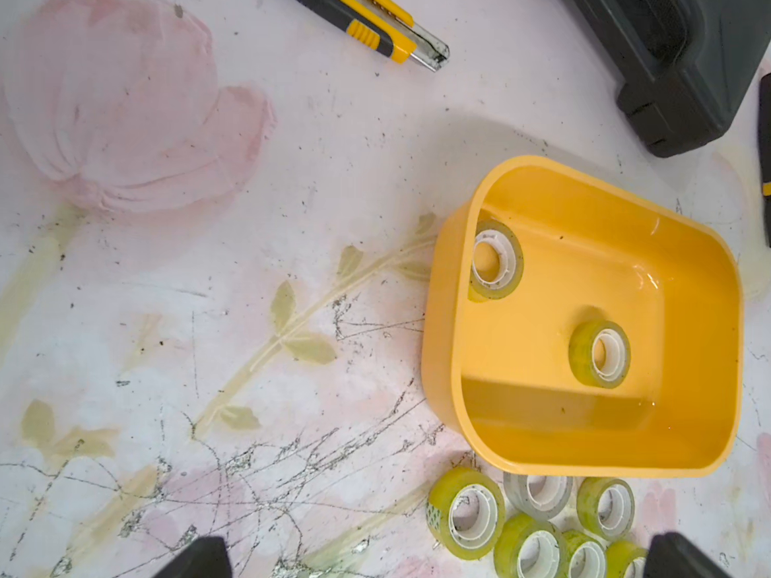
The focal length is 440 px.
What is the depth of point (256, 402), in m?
0.234
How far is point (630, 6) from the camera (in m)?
0.325
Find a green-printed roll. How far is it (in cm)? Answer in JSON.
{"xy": [598, 340], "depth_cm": 34.2}
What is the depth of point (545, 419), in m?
0.319
